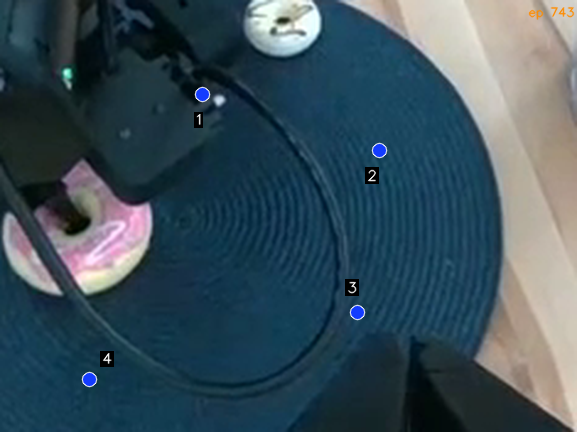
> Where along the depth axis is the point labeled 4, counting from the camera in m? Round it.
0.44m.
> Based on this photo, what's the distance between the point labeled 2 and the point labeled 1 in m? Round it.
0.14m.
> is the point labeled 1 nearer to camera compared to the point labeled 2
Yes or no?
Yes.
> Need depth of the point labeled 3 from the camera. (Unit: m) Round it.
0.44m.
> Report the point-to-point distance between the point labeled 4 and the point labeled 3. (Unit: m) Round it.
0.15m.
